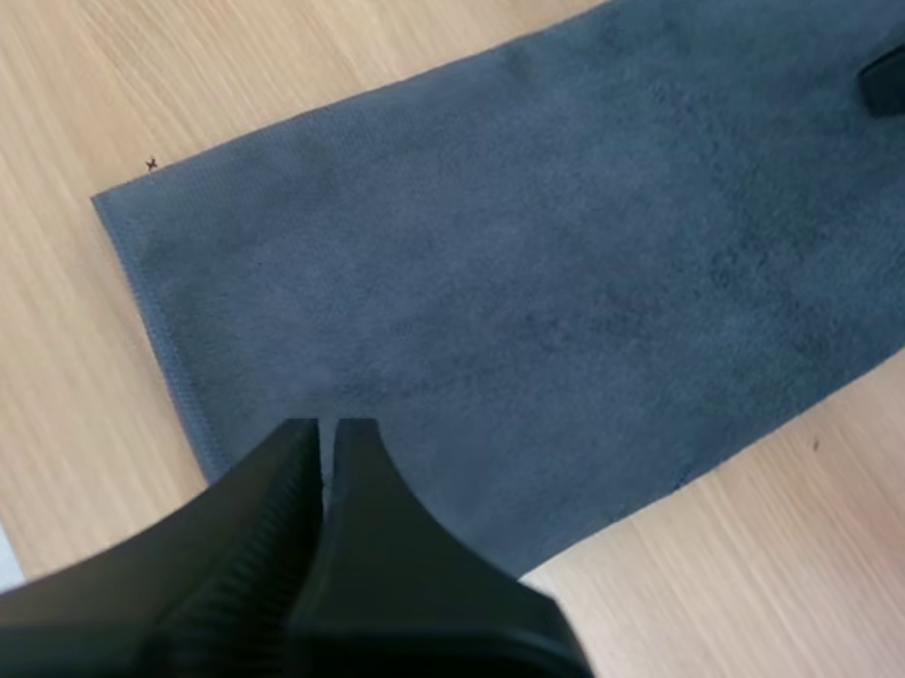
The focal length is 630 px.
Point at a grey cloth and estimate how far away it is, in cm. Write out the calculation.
Position in the image: (583, 255)
Endpoints: (490, 51), (655, 499)
Span in the image = sqrt((655 - 490)^2 + (499 - 51)^2) = 477 px
Real span ≈ 20.0 cm
Distance from the camera = focal length * real span / span in the image = 630 * 20.0 / 477 = 26.4 cm
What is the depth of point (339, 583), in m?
0.060
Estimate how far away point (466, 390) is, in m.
0.237
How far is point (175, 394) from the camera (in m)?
0.224
